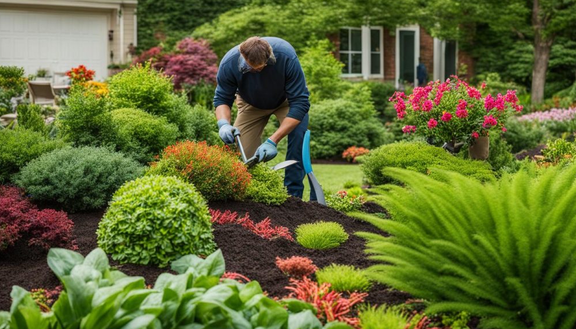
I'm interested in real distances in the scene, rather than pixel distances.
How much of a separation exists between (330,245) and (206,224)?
1029 mm

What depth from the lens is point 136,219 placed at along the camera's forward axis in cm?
406

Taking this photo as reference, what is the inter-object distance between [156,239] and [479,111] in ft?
14.8

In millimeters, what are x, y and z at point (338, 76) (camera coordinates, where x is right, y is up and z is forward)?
(1346, 2375, 17412)

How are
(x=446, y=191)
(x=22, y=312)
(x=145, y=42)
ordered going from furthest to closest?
(x=145, y=42)
(x=446, y=191)
(x=22, y=312)

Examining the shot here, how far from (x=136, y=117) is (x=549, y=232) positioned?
517 cm

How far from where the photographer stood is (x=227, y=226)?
4897 mm

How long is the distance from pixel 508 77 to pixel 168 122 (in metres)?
20.8

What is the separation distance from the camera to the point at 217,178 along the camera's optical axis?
569cm

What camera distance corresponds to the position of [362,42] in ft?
80.6

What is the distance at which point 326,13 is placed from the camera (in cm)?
2158

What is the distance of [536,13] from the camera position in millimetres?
22216

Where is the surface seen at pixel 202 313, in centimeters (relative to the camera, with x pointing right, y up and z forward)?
(-38, -67, 290)

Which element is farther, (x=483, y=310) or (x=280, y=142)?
(x=280, y=142)

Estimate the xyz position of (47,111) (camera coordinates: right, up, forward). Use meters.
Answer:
(-4.49, 0.98, 12.06)

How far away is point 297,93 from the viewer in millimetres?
6645

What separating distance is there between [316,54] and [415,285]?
45.6 feet

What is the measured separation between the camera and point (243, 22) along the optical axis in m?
20.5

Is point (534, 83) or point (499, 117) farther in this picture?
point (534, 83)

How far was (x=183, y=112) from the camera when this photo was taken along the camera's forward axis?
8.42m

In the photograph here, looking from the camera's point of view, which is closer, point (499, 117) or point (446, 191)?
point (446, 191)

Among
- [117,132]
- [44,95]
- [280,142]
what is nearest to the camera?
[117,132]

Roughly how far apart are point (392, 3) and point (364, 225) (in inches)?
698
